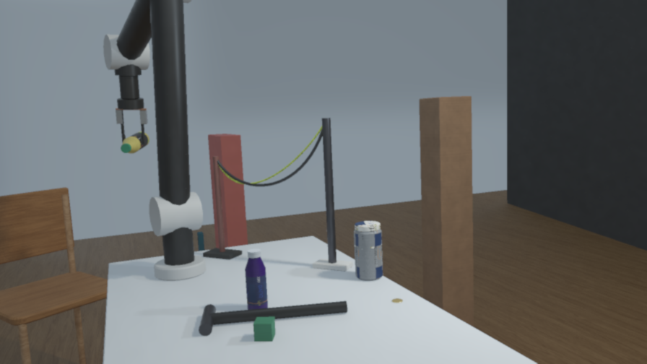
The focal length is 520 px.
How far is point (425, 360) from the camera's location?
2.970ft

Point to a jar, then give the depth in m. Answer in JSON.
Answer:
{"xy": [368, 250], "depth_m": 1.328}

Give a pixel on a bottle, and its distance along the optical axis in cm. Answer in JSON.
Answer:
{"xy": [134, 143], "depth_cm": 170.8}

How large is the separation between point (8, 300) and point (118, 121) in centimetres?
91.6

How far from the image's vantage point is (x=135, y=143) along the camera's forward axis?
171.0cm

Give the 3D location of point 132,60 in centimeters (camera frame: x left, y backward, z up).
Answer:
(59.9, -164.7, 38.2)

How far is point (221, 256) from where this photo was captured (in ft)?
5.313

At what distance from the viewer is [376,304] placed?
117.8 cm

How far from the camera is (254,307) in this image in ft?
3.816

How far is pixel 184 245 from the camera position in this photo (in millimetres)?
1446

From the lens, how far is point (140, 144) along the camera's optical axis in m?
1.739

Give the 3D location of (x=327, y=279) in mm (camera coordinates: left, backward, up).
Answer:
(-10, -1376, -255)

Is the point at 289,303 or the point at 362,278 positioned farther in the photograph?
the point at 362,278

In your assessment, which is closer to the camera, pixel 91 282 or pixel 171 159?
pixel 171 159

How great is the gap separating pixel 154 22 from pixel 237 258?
722 mm

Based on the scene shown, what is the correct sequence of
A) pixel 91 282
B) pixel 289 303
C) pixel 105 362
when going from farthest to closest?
pixel 91 282, pixel 289 303, pixel 105 362

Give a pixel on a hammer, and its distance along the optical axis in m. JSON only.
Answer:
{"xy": [276, 312], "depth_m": 1.106}

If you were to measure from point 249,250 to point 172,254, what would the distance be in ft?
1.221

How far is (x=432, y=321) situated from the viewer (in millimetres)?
1071

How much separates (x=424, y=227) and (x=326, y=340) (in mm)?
1643
